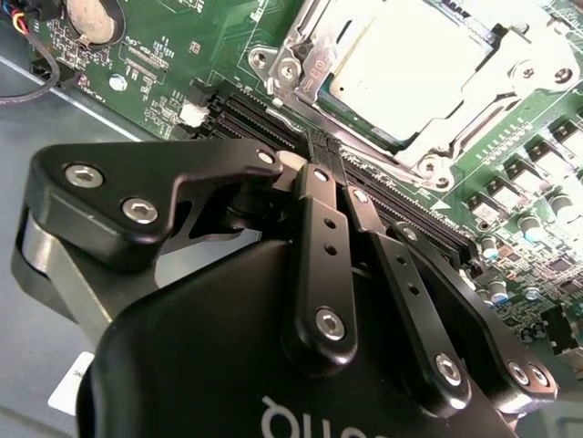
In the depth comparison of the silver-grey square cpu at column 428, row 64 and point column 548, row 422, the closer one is the silver-grey square cpu at column 428, row 64.
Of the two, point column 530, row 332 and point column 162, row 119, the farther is point column 530, row 332.
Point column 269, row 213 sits twelve centimetres from the camera.
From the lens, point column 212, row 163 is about ten centimetres away.
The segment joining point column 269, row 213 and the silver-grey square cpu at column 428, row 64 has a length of eight centimetres.
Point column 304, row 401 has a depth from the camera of six centimetres.
